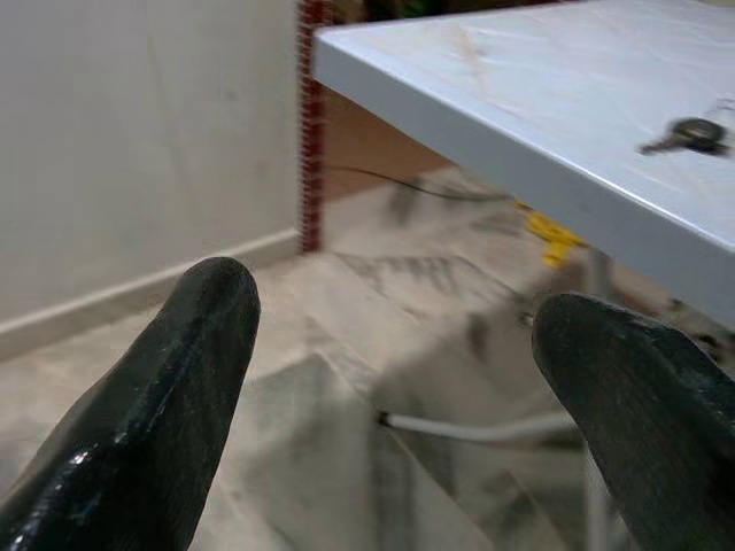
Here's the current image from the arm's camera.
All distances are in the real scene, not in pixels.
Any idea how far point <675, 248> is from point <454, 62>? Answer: Roughly 25.6 cm in a straight line.
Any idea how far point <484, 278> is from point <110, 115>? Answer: Roughly 96.9 cm in a straight line.
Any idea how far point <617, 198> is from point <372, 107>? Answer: Roughly 22.7 cm in a straight line.
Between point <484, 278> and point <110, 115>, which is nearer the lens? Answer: Pretty sure it's point <110, 115>.
